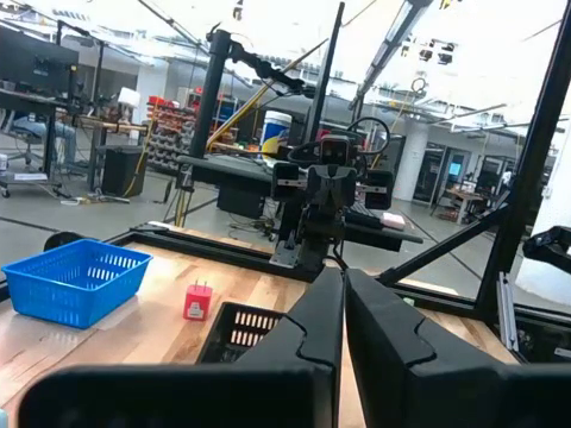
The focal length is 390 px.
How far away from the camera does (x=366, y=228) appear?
0.75m

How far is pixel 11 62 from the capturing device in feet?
11.01

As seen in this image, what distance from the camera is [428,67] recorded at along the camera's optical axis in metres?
4.10

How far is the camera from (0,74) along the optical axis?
332.1 centimetres

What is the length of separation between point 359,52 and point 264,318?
362.1 cm

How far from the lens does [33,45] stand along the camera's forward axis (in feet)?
11.29

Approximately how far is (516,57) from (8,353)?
4.73 meters

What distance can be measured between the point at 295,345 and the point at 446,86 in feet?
15.22

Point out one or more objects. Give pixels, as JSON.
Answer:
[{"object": "pink cube", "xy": [198, 301]}]

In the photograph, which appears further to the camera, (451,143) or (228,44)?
(451,143)

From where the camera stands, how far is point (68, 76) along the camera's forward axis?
367.7cm

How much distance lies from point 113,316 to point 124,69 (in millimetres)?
4574

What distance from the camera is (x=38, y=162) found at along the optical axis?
378.4 cm

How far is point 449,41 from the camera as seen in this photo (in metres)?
3.99

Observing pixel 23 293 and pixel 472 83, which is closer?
pixel 23 293

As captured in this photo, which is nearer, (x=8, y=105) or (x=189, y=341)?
(x=189, y=341)

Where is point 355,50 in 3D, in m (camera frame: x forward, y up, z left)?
(3.662, 1.568, -0.672)

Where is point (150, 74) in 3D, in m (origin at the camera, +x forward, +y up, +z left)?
(4.434, 1.575, 1.513)
